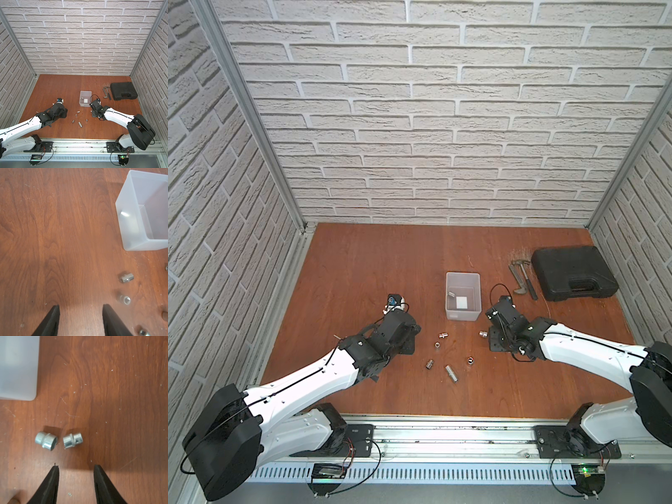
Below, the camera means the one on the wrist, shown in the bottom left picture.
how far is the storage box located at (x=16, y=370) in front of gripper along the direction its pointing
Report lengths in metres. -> It's 0.028 metres.
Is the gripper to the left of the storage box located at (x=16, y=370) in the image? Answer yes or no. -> No
